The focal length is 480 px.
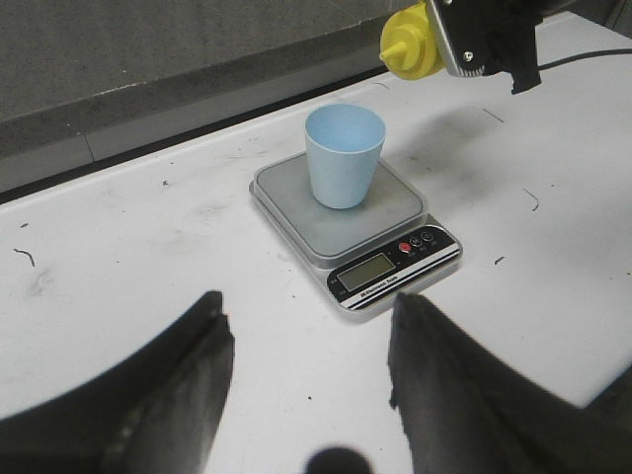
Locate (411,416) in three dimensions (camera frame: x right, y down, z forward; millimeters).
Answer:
(20, 43, 105)

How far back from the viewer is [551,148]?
623mm

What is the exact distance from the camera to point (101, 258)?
18.84 inches

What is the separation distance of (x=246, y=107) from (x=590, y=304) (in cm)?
45.3

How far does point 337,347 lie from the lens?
0.417 m

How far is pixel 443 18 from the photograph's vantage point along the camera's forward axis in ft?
1.185

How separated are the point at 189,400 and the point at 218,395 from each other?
0.069 ft

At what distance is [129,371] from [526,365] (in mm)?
404

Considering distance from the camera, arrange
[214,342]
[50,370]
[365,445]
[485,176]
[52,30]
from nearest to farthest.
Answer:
[214,342] < [365,445] < [50,370] < [52,30] < [485,176]

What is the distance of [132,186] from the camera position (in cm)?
55.2

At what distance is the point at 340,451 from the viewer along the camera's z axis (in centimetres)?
35.9

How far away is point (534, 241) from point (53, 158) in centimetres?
52.4

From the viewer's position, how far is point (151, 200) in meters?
0.536

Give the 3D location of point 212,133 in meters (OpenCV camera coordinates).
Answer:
(-0.134, -0.105, 0.625)

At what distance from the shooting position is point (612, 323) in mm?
443

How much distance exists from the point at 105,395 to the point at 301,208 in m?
0.409

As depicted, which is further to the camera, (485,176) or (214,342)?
(485,176)

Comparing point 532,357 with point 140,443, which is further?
point 532,357

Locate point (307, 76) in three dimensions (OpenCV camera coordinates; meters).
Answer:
(-0.013, -0.189, 0.662)

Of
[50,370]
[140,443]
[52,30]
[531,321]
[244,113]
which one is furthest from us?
[244,113]

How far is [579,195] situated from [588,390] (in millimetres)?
249

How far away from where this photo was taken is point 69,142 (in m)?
0.530

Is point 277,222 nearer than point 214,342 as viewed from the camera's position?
No
